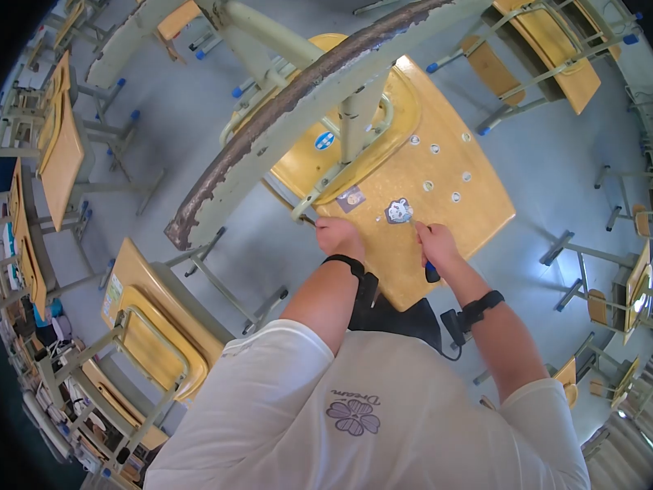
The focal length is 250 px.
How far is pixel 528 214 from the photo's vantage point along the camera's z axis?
134.7cm

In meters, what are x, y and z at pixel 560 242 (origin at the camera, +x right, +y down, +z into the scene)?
(1.865, -0.024, 1.366)

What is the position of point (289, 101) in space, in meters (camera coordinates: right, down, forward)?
(-0.020, -0.071, 0.109)

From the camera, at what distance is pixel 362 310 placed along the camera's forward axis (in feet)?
1.499

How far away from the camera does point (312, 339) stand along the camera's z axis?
267mm

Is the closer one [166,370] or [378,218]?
[378,218]

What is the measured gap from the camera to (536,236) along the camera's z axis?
138.3 cm

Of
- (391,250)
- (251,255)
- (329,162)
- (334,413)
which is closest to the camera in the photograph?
(334,413)

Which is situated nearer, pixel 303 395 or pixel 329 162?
pixel 303 395

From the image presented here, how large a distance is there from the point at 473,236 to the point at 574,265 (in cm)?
198.2

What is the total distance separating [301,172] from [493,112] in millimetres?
1387

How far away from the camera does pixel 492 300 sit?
0.328 m

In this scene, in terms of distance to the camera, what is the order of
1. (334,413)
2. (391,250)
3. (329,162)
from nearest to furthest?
(334,413)
(329,162)
(391,250)

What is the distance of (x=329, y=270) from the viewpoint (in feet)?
1.204

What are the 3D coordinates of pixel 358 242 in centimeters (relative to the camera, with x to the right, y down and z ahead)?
(6.3, -0.4, 50.3)

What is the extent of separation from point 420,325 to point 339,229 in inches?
13.37

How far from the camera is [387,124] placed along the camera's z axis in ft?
1.515

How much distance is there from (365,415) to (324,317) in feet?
0.453

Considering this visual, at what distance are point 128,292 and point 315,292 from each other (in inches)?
24.86

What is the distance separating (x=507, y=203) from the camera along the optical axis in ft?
1.677

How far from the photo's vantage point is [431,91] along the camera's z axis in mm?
472

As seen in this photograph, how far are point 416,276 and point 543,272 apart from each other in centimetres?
170.2

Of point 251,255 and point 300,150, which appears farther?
point 251,255
